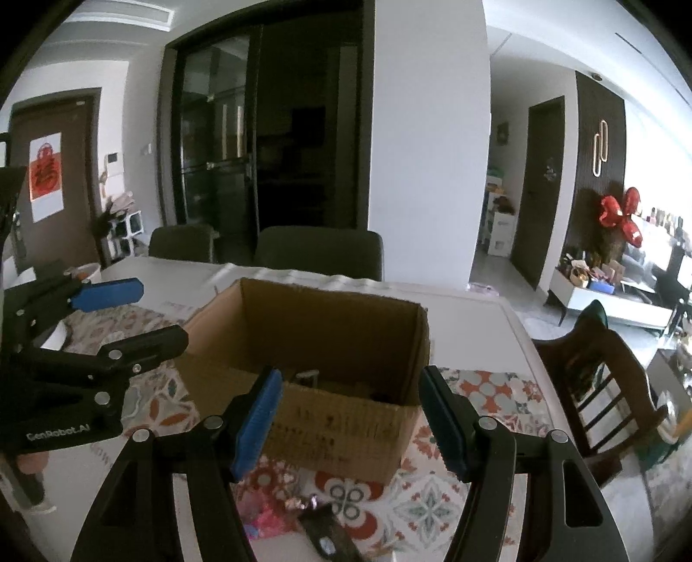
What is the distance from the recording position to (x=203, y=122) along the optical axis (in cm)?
132.9

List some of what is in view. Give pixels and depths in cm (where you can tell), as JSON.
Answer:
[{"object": "open cardboard box", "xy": [328, 437], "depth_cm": 19.6}, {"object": "dark packet", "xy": [328, 536]}, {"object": "wooden chair", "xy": [606, 371]}]

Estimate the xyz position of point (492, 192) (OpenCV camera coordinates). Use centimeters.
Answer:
(199.8, -148.2, 316.0)

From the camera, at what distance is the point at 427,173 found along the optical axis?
1.19 m

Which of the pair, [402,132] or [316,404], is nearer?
[316,404]

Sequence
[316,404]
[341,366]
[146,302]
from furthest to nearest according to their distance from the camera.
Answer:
[146,302]
[341,366]
[316,404]

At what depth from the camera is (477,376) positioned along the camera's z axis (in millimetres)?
382

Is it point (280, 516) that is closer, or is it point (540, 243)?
point (280, 516)

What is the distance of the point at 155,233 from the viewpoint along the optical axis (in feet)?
2.74

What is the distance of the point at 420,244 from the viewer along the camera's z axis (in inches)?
54.04

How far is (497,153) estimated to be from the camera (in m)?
3.24

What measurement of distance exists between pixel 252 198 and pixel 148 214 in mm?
1000

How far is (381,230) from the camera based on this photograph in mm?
1378

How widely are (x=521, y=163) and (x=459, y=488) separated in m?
3.73

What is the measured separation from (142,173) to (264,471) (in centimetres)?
227.4

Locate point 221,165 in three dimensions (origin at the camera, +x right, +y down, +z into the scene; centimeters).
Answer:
(-85.8, -87.6, 146.7)

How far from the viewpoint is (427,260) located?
1410mm

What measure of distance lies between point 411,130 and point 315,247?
2.844ft
